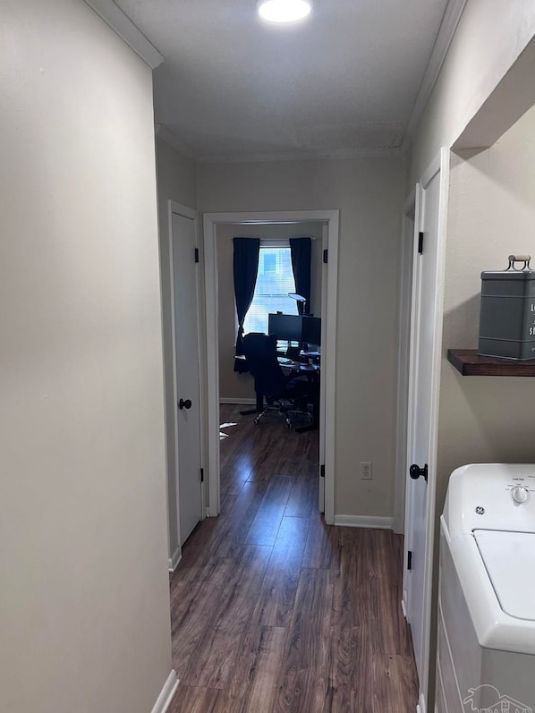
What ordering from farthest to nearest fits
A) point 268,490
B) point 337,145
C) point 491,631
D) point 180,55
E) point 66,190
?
1. point 268,490
2. point 337,145
3. point 180,55
4. point 66,190
5. point 491,631

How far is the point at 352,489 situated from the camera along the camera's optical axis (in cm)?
353

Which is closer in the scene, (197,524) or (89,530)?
(89,530)

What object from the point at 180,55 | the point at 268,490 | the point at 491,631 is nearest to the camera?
the point at 491,631

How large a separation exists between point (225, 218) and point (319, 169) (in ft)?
2.19

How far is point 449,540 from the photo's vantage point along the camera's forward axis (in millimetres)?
1419

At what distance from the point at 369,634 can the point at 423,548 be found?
71 cm

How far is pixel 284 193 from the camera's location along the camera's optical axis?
333 centimetres

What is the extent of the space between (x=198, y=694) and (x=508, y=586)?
1527 mm

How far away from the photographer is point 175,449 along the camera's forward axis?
2.99 meters

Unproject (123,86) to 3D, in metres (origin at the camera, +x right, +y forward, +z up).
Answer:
(-0.44, 1.62, 0.83)

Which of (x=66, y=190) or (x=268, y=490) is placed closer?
(x=66, y=190)

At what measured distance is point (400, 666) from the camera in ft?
7.36

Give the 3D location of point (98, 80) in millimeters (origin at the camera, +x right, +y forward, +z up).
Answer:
(-467, 1453, 765)

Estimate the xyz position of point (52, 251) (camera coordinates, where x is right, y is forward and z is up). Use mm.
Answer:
(-502, 1224, 244)

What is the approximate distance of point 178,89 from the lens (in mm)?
2169

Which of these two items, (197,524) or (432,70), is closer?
(432,70)

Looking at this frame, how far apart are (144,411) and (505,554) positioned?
1.16 m

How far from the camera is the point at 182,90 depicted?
7.15 feet

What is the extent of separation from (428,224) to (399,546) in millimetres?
2063

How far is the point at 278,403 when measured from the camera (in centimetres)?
643

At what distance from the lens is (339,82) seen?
6.88 feet

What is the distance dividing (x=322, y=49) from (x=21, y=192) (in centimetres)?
119
